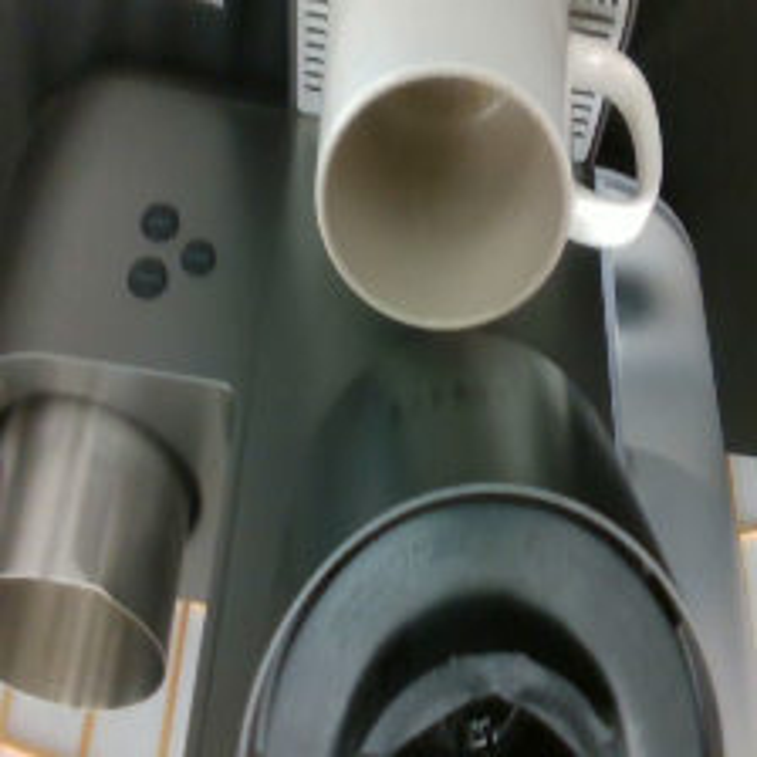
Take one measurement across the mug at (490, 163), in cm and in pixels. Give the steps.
Actual size ≈ 13.5 cm
Opposite edges: (319, 163), (660, 163)
Apparent size = 660 - 319 = 341 px
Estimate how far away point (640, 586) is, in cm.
16.9
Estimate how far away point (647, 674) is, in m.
0.172
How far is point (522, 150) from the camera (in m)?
0.355
